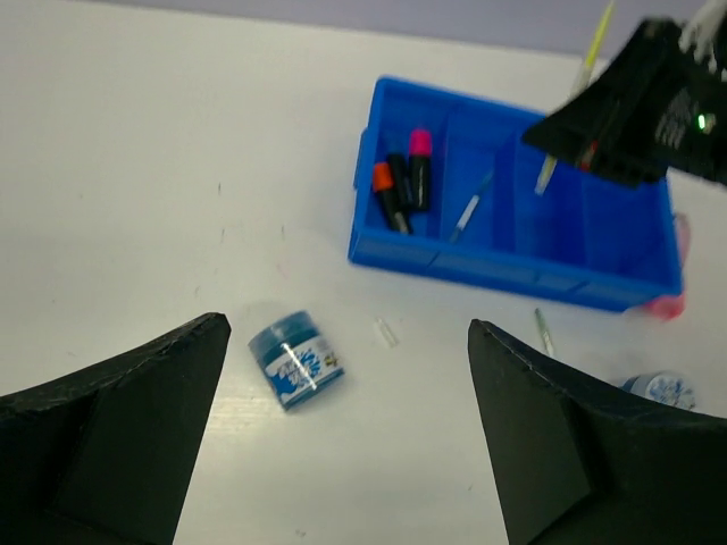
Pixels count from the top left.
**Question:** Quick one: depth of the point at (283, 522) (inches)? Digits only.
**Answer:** 15.5

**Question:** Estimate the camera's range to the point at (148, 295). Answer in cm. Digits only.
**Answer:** 44.2

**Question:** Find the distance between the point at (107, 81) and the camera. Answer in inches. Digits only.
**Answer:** 20.5

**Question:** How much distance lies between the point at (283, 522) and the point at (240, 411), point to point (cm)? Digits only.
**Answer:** 10.5

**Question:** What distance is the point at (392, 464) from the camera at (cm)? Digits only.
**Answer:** 42.6

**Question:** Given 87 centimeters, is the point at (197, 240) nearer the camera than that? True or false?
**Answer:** True

